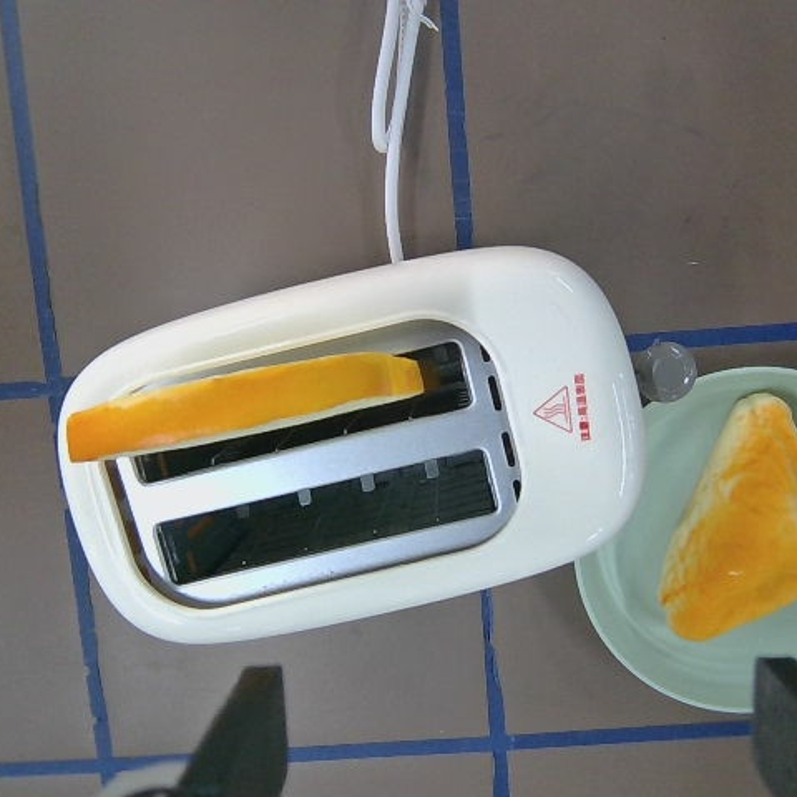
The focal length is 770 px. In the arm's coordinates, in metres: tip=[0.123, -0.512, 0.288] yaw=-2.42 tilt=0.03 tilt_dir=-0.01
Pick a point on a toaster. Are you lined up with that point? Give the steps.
Toaster: pixel (470, 485)
Spot straight below the gripper: (499, 528)
Offset right in the picture ~ -0.011 m
Offset up in the picture ~ 0.008 m
Picture right, in the arm's axes = (cos(yaw), sin(yaw)) = (cos(-2.42), sin(-2.42)) = (-0.751, -0.661)
Picture up, in the arm's axes = (-sin(yaw), cos(yaw)) = (0.661, -0.751)
Move = offset right * picture right + offset up * picture up = -0.011 * (-0.751, -0.661) + 0.008 * (0.661, -0.751) = (0.014, 0.001) m
New position = tip + move = (0.123, -0.512) + (0.014, 0.001) = (0.137, -0.511) m
Length of the move = sqrt(0.014**2 + 0.001**2) = 0.014 m
Lined up (within 0.02 m)? 0.014 < 0.02, so yes
